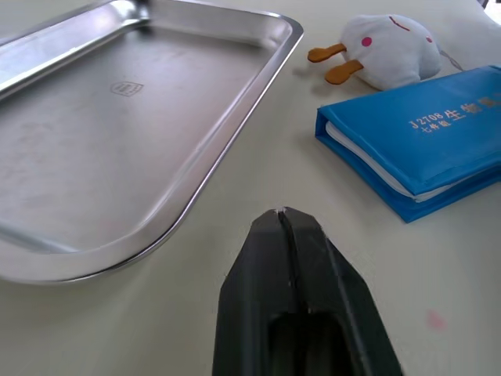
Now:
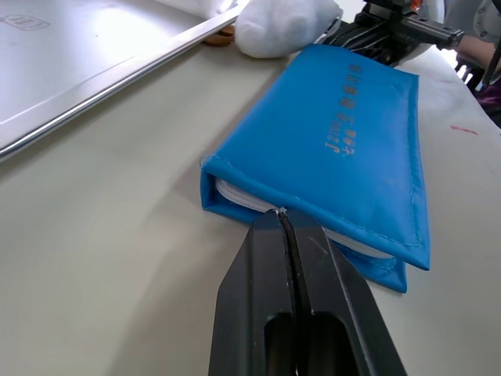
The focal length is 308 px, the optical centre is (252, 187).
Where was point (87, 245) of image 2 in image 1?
hidden
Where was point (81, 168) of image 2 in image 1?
[216, 217]
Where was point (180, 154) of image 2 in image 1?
[285, 192]
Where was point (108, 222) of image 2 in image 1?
hidden
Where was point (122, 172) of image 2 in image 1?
[246, 215]
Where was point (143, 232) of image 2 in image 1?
hidden
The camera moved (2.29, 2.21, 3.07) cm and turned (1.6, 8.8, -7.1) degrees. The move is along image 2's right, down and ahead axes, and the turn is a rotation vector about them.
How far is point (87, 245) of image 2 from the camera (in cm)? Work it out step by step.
In image 1: hidden, so can't triangulate
Depth ≈ 9.5 cm
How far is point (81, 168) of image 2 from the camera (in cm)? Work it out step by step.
In image 1: (216, 217)
Lens distortion: small
Corrected for the turn = (216, 217) rotated by (-1.6, -8.8, 7.1) degrees = (163, 219)
Parallax in x = 163 - 81 = 82 px
Pixels from centre = 163 - 252 = -89 px
Depth = (focal length × move right - pixels from centre × move ahead) / parallax = (308 × 2.29 - (-89) × 3.07) / 82 = (705.32 - (-273.23)) / 82 = 978.55 / 82 = 11.9 cm
